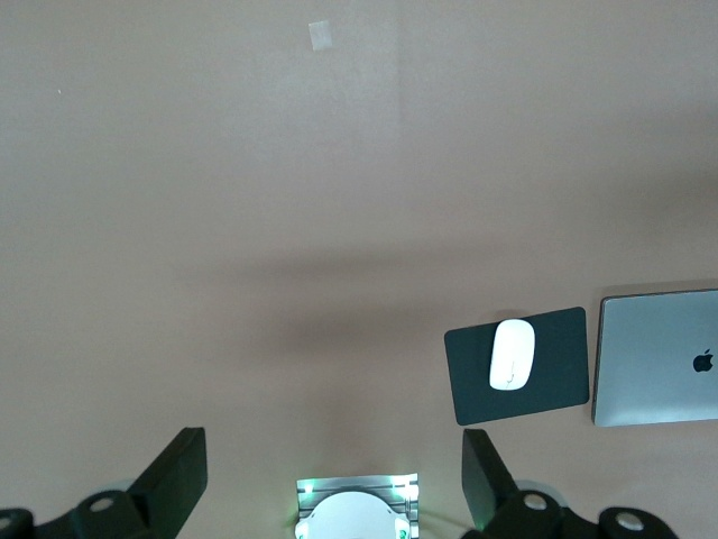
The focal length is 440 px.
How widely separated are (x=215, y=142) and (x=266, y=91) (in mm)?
90

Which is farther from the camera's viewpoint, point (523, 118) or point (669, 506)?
point (669, 506)

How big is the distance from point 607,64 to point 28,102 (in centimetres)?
71.8

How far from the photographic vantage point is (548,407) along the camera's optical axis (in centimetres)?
66.1

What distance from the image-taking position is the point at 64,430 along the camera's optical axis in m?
0.664

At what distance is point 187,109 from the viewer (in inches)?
21.27

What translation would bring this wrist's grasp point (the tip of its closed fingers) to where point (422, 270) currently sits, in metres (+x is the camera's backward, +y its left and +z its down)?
(-0.436, -0.093, -0.068)

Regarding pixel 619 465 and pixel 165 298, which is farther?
pixel 619 465

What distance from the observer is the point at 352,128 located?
0.549 m

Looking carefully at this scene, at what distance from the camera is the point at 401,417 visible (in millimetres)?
664

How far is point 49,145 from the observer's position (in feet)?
1.805

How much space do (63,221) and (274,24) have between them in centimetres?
37.8

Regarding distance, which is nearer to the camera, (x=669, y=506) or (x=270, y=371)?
(x=270, y=371)

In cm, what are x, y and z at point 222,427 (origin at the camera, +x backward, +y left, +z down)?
(-66.5, 21.5, 23.5)

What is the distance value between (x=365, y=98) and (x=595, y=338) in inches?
18.44

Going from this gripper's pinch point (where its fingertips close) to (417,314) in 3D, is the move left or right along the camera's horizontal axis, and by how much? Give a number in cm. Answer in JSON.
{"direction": "right", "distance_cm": 8.9}

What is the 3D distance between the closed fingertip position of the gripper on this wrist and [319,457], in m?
0.568

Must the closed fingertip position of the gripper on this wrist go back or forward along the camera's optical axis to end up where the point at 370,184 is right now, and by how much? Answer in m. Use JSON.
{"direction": "forward", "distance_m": 0.404}

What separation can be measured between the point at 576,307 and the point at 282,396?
0.449 metres

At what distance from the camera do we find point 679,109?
54.7cm

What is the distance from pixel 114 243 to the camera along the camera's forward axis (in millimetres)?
585

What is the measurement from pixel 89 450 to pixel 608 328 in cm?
80.8

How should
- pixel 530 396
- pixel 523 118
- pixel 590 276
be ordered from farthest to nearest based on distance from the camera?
pixel 530 396 > pixel 590 276 > pixel 523 118

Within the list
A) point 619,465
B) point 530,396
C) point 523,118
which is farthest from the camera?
point 619,465

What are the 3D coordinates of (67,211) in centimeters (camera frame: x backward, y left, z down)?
(-57.3, 39.2, -8.3)

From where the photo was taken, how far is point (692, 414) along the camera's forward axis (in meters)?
0.662

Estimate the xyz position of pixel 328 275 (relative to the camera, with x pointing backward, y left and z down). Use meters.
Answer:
(-0.601, 0.047, 0.002)
